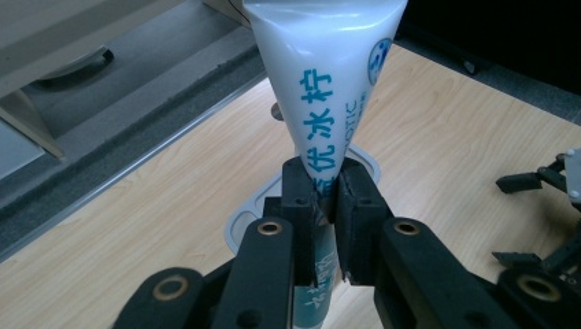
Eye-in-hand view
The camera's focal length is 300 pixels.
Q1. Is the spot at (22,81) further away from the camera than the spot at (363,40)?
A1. Yep.

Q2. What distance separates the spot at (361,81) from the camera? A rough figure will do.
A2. 0.07 meters.

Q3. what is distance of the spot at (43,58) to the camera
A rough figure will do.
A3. 1.07 meters.

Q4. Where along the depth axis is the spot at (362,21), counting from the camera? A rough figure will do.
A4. 0.06 meters.

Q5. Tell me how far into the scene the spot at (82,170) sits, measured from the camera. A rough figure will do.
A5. 1.25 meters.

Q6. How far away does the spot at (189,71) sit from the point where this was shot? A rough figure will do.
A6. 1.53 meters.

